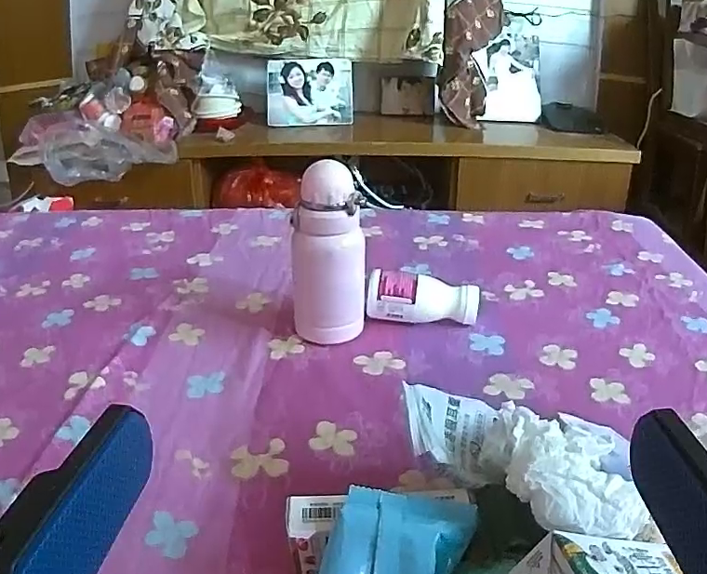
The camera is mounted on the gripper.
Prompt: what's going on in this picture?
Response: two dark blue gripper fingers reach over a purple floral cloth holding a pink bottle, a white bottle on its side and a pile of packets and crumpled white material, with framed photos and plastic bags on a wooden cabinet in the background.

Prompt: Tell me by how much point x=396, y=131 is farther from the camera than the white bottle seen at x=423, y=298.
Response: 103cm.

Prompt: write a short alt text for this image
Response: A gripper's view of bottles and crumpled packaging on a flowery tablecloth, with a wooden cabinet behind.

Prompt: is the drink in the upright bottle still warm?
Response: can't tell from a photo

